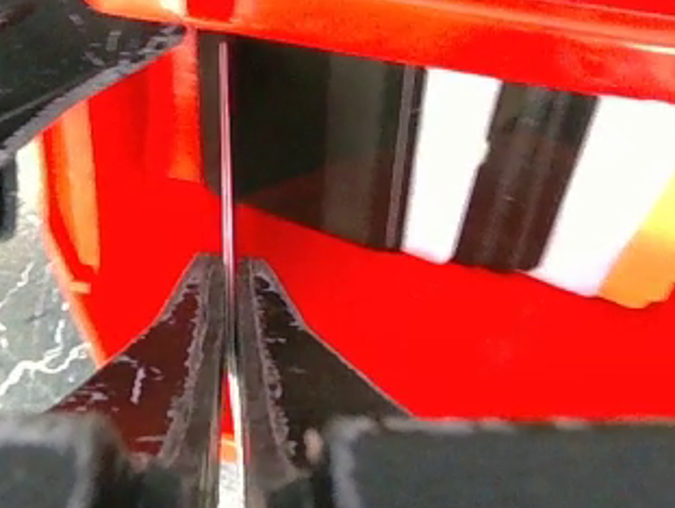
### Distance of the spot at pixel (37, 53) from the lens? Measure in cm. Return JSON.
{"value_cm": 14.7}

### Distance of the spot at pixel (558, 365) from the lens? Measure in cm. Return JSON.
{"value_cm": 20.5}

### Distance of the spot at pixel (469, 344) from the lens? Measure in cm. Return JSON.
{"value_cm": 20.5}

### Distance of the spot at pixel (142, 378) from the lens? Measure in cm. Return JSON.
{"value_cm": 9.2}

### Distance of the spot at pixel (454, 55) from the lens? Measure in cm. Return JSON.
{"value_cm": 11.0}

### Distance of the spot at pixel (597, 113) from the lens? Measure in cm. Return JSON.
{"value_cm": 19.0}

